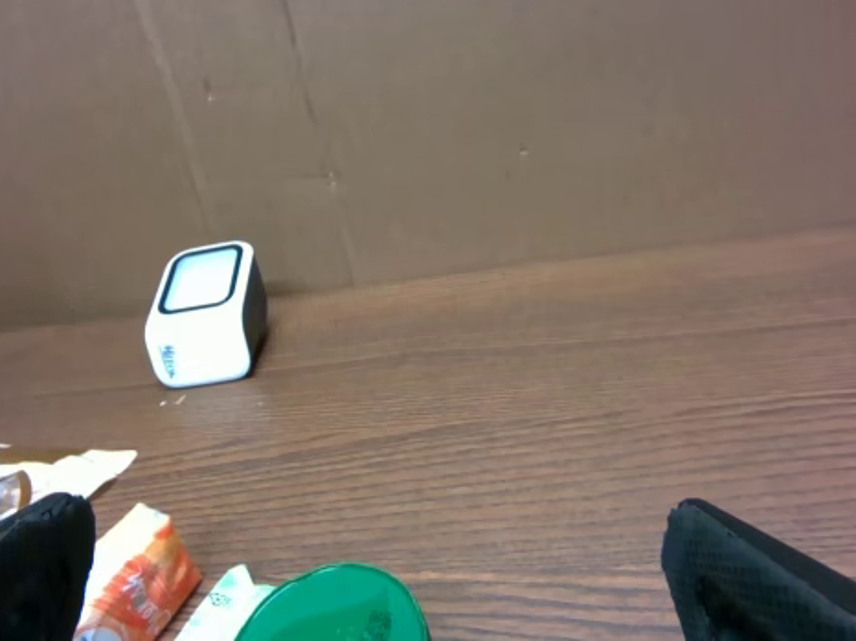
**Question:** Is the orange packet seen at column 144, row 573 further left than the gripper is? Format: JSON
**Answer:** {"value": true}

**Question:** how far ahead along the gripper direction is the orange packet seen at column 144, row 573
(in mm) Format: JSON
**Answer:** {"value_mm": 135}

